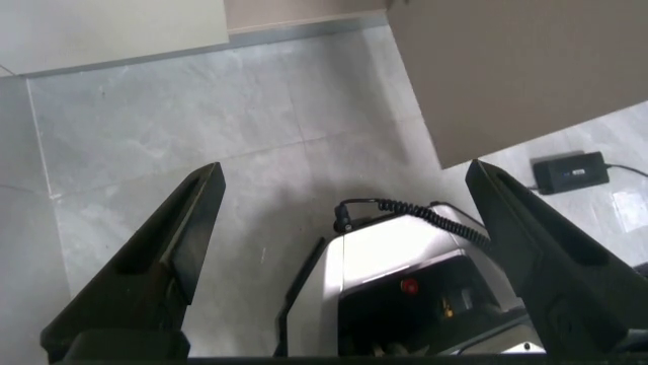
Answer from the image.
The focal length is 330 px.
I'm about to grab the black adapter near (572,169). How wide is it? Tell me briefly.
0.084 m or so.

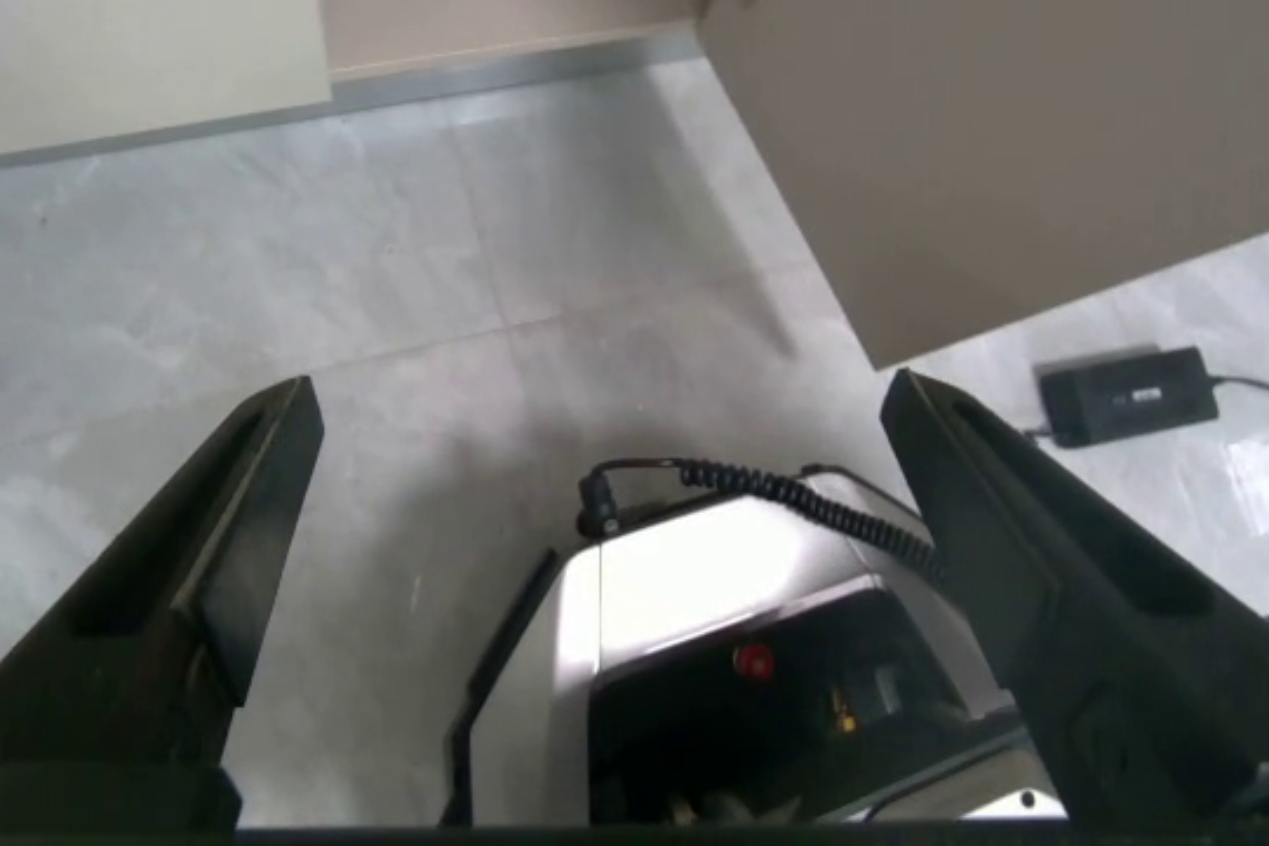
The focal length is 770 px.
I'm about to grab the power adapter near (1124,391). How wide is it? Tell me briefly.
0.089 m or so.

